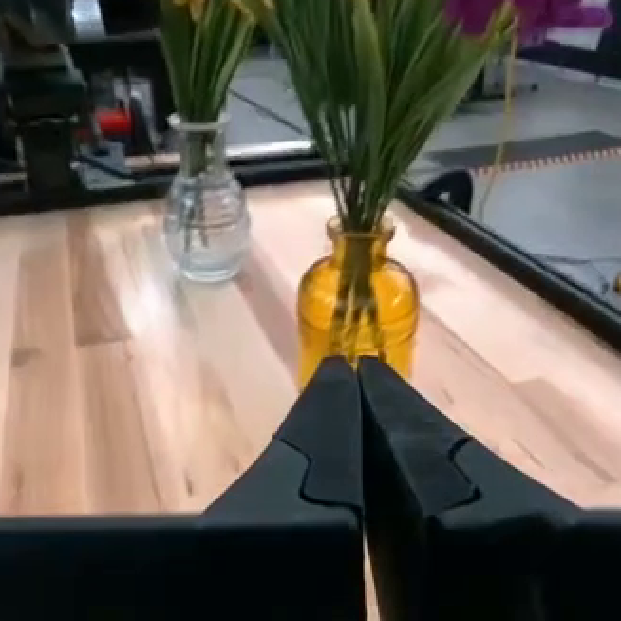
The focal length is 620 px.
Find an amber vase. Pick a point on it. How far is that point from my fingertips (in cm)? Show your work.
Where the fingertips would meet: pixel (356, 384), depth: about 10.9 cm
Amber vase: pixel (359, 306), depth: about 30.1 cm
Forward = object depth - fingertip depth = 30.1 - 10.9 = 19.2 cm
Right of the fingertips: about 2.0 cm
Down from the fingertips: about -0.5 cm
Total distance = sqrt(forward^2 + right^2 + down^2) = sqrt(19.2^2 + 2.0^2 + (-0.5)^2) = 19.3 cm
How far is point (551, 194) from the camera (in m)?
3.198
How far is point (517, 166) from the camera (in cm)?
359.0
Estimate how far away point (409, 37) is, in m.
0.225
